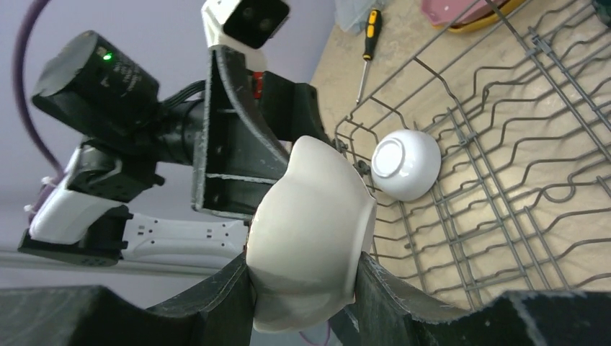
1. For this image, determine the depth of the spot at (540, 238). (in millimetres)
Its depth is about 329mm.
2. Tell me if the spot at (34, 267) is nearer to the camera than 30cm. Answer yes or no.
no
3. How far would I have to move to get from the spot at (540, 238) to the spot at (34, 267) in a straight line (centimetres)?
Straight line: 92.2cm.
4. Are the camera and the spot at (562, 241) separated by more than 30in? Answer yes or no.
no
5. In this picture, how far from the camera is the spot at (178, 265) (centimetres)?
Depth: 80.4cm.
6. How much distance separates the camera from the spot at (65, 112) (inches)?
About 8.1in.
